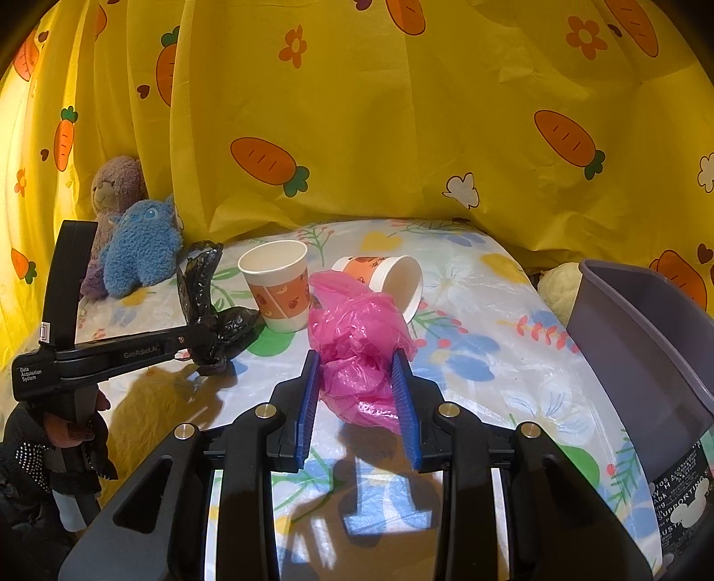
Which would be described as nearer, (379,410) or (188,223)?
(379,410)

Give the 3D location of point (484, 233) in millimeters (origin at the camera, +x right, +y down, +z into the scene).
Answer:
(214, -97, 413)

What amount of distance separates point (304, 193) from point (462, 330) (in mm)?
373

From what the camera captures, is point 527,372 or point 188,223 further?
point 188,223

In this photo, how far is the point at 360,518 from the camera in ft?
0.408

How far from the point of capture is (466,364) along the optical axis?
0.719 feet

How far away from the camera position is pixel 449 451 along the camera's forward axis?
0.062m

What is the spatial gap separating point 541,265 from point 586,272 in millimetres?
293

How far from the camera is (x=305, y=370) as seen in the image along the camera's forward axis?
100mm

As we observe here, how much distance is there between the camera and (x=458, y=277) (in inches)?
12.41

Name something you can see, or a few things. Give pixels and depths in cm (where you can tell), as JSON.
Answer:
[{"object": "grey bin", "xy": [643, 353]}, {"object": "pink bag", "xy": [357, 353], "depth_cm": 10.6}]

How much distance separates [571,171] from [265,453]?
566 mm

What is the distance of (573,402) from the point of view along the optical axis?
0.526ft

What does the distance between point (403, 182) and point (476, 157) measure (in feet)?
0.401

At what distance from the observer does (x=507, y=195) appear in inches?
15.19

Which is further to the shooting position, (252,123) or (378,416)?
(252,123)

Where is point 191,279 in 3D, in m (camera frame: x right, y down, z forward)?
(-0.161, -0.013, 0.237)

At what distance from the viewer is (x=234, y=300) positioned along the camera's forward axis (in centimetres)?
34.2
